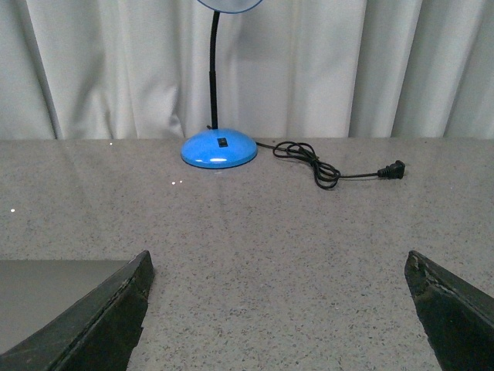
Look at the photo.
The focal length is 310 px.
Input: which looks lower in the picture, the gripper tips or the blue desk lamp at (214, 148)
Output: the gripper tips
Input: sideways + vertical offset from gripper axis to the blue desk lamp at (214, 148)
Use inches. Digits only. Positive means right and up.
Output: (-2.6, -5.4)
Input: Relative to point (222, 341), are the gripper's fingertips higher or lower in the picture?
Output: higher
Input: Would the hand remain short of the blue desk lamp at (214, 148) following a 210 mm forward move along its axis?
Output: yes
